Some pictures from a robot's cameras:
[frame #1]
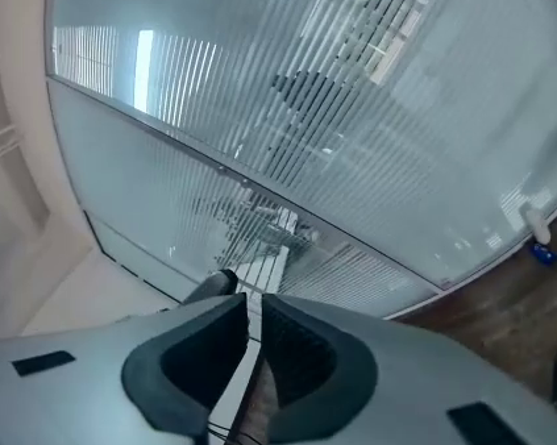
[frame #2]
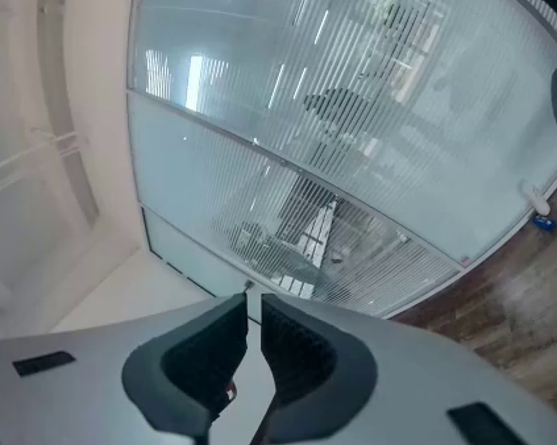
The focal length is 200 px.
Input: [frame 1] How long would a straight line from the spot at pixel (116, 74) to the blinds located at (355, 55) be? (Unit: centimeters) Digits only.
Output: 73.6
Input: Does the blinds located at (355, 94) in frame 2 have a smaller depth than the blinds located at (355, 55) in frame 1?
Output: no
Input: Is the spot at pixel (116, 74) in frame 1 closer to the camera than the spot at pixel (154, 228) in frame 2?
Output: yes
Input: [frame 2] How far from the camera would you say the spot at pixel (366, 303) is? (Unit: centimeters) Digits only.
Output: 122.2
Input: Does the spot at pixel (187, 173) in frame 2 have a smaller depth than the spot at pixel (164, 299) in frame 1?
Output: yes
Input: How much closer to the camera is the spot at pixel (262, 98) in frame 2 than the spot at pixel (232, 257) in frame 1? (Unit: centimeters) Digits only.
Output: 25.0
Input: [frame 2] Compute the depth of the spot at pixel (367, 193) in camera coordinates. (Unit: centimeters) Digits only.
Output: 78.4
